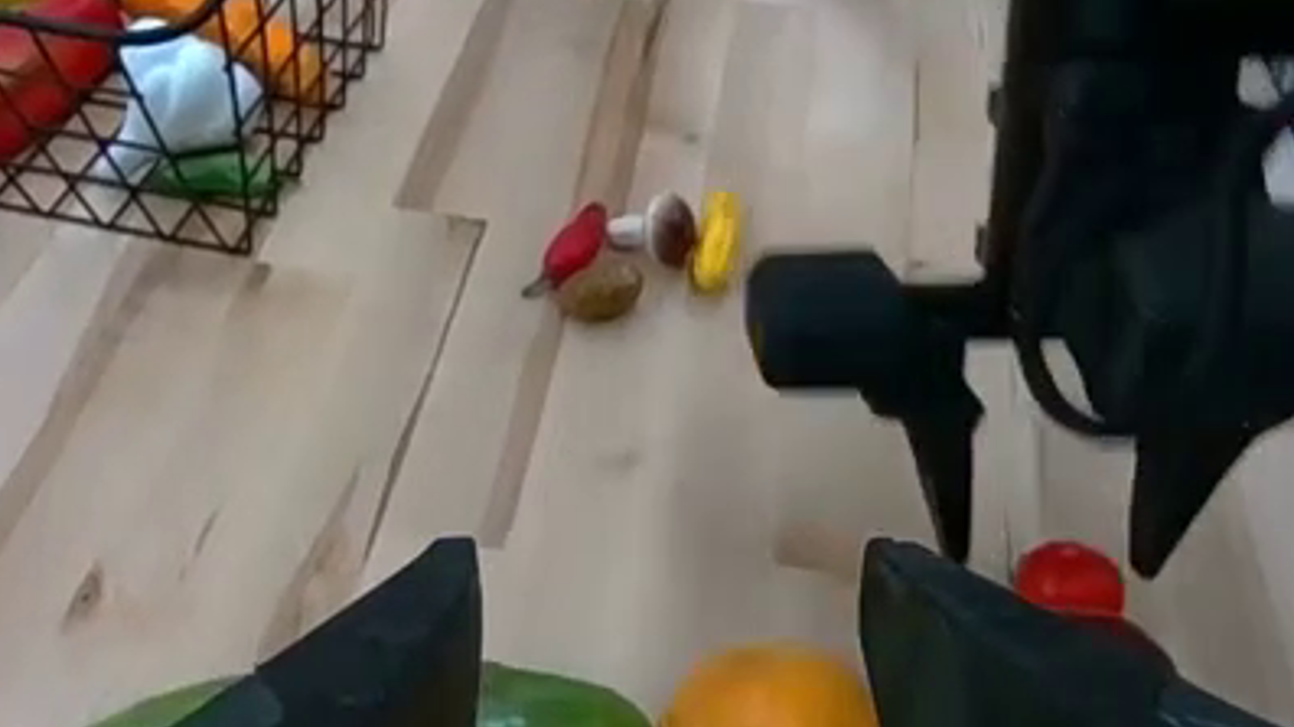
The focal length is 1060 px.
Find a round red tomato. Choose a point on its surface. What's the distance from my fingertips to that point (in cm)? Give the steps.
Where the fingertips would meet: at (677, 582), depth ≈ 11.0 cm
Round red tomato: at (1067, 578), depth ≈ 32.0 cm
Forward = object depth - fingertip depth = 32.0 - 11.0 = 21.0 cm
Right of the fingertips ≈ 13.8 cm
Down from the fingertips ≈ 3.6 cm
Total distance = sqrt(forward^2 + right^2 + down^2) = sqrt(21.0^2 + 13.8^2 + 3.6^2) = 25.4 cm
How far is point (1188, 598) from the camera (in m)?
0.345
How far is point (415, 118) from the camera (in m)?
0.492
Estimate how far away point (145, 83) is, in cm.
42.6
